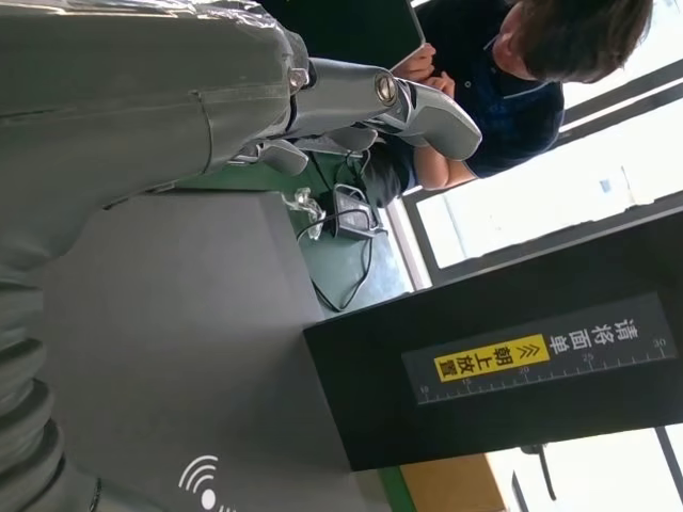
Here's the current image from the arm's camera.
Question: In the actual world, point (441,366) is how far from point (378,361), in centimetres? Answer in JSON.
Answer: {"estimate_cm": 5.7}

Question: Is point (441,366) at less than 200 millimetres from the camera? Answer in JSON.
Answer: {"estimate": false}

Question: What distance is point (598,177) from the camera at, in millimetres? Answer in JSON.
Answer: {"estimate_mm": 2276}

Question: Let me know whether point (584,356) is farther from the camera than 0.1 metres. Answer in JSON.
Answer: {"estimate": true}

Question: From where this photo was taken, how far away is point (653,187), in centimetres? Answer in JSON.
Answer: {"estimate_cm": 219.1}

